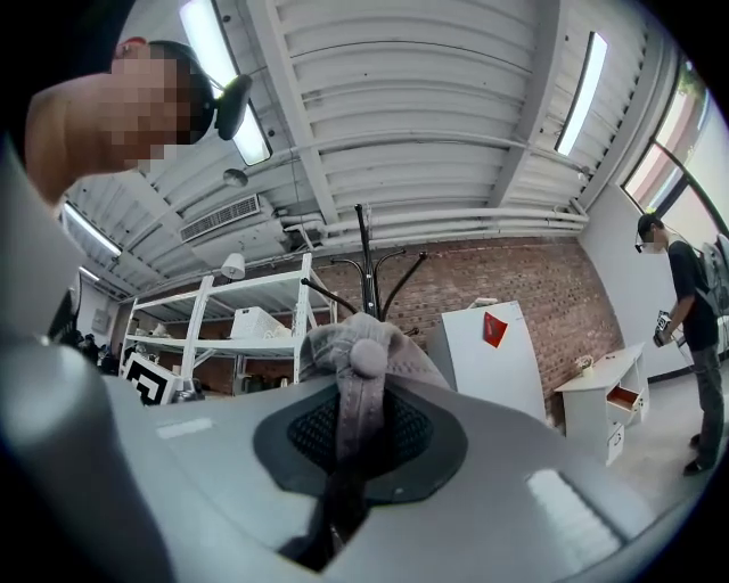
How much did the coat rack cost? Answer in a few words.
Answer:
Can't tell from the photo.
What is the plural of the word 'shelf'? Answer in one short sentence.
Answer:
The plural of 'shelf' is 'shelves'.
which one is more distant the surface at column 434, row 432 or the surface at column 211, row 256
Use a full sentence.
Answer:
Measured from the camera, the farther of the surface at column 434, row 432 and the surface at column 211, row 256 is the surface at column 211, row 256.
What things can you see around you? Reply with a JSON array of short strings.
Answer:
["cap", "coat rack", "white shelves", "white cabinet", "red diamond-shaped decoration", "white desk with drawers", "brick wall", "ceiling lights", "window", "two people", "black and white square marker"]
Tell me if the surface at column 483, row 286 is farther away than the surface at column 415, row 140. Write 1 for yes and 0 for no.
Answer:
1
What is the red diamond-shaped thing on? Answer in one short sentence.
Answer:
It is on the front of the white cabinet.
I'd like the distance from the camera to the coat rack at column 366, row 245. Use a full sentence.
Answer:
The distance from the camera to the coat rack at column 366, row 245 is 0.54 metres.
